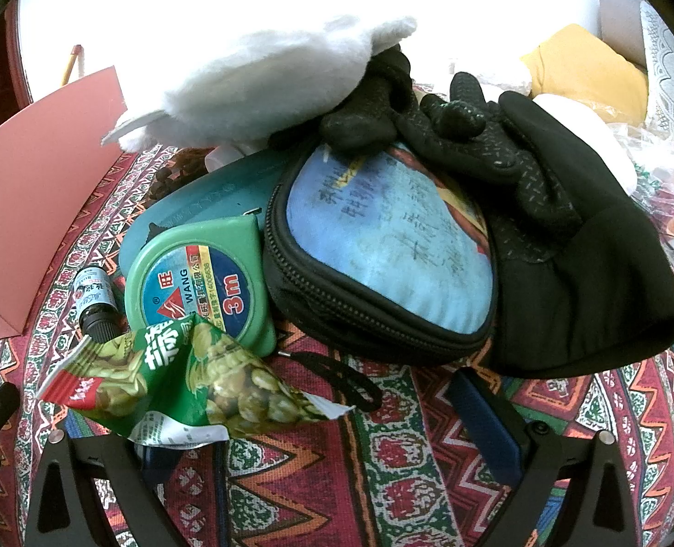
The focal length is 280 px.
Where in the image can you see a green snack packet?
(181, 385)

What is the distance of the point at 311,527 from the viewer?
0.233ft

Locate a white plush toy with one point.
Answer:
(259, 77)

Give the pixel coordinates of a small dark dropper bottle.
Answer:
(94, 302)

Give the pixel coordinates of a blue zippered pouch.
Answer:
(379,252)

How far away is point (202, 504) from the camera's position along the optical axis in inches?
2.71

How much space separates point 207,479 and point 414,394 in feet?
0.300

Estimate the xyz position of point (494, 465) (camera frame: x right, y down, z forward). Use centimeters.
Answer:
(5.0, 5.9, 6.4)

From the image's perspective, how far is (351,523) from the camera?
7.3 cm

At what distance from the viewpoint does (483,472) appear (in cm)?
8.6

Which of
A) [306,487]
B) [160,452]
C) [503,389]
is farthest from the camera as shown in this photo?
[503,389]

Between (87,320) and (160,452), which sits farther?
(87,320)

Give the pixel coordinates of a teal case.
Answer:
(204,201)

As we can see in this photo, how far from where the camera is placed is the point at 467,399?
0.091 m

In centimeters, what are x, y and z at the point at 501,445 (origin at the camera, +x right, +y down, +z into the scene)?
(5.0, 5.1, 6.3)

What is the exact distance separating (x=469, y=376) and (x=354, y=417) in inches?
1.90

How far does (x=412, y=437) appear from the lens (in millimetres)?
98

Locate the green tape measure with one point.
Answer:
(200, 279)

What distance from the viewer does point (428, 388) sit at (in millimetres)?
112

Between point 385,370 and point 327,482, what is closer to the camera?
point 327,482

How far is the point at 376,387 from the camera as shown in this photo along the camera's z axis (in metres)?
0.112

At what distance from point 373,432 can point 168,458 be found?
0.076m
